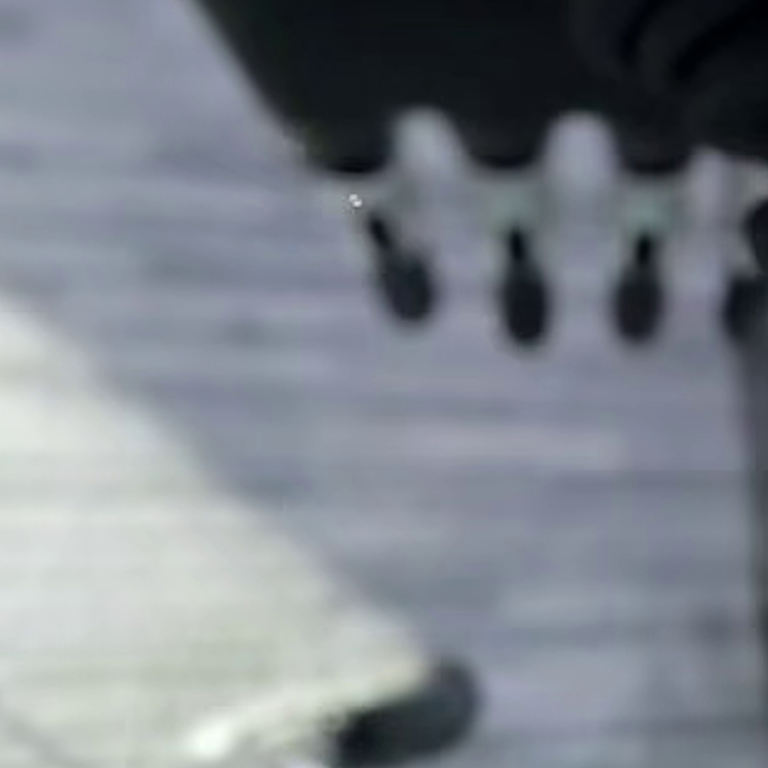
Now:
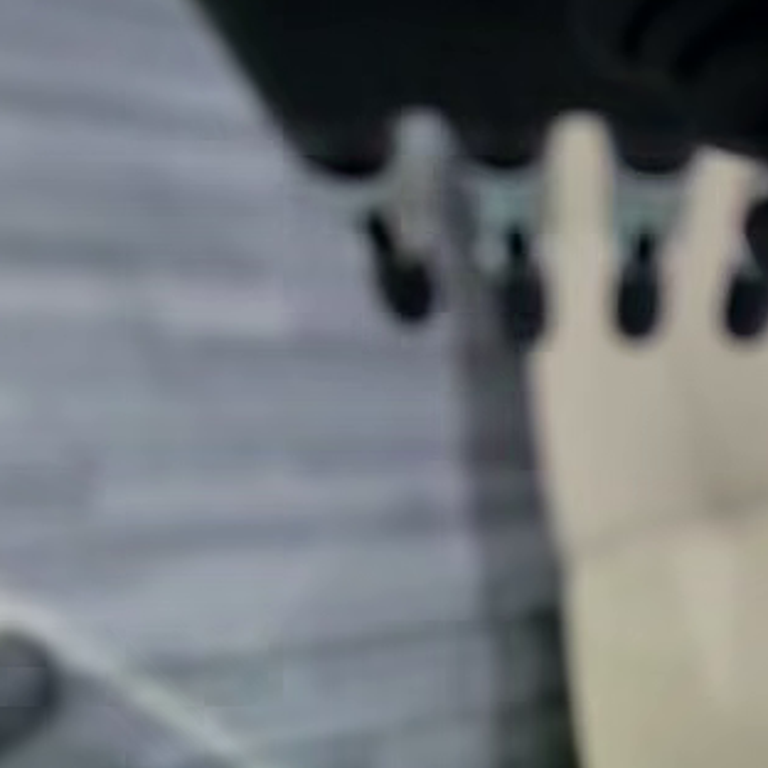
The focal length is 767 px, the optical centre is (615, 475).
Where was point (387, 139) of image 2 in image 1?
on the gripper
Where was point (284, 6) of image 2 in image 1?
on the gripper
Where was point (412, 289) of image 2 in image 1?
on the gripper
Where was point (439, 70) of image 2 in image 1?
on the gripper
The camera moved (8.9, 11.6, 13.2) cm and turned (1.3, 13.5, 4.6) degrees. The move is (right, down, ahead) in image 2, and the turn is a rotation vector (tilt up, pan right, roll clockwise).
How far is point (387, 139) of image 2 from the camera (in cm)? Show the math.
In image 1: it moves with the camera, so can't triangulate
Estimated depth ≈ 10.1 cm
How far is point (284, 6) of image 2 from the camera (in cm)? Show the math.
In image 1: it moves with the camera, so can't triangulate
Estimated depth ≈ 7.9 cm
